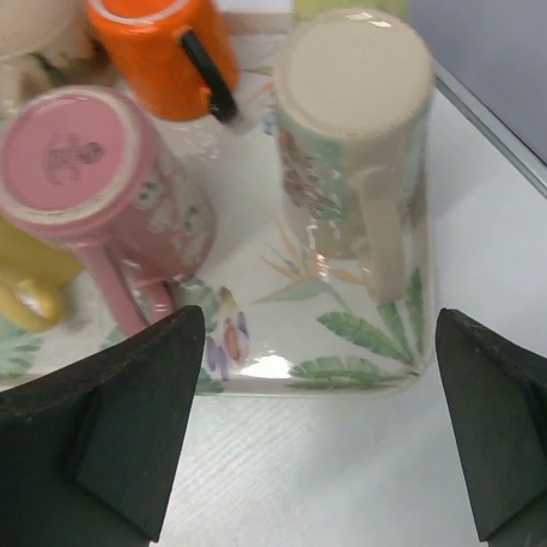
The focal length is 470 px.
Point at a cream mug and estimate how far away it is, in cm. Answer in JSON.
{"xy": [24, 38], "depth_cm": 31.3}
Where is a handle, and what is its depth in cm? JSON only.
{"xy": [224, 109], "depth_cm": 33.4}
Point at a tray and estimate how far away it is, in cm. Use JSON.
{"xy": [320, 334], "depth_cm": 31.4}
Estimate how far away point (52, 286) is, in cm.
32.0
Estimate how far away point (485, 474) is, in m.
0.103
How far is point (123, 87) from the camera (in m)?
0.383
